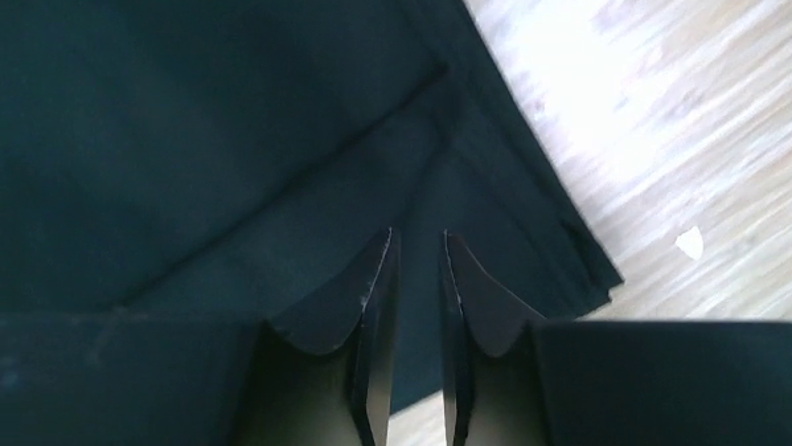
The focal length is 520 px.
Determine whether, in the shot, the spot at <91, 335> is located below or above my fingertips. In the shot, the spot at <91, 335> is below the fingertips.
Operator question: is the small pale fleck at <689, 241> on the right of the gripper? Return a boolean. true
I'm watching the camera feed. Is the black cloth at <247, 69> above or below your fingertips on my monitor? In the image, the black cloth at <247, 69> is above the fingertips.
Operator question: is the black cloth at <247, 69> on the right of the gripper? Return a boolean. false
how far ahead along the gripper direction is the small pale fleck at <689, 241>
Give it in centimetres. Moving straight along its axis, the tool tip reaches the level of the small pale fleck at <689, 241> after 4.0 cm.
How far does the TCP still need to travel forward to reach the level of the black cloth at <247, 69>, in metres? The fingertips would draw even with the black cloth at <247, 69> after a forward move of 0.074 m.
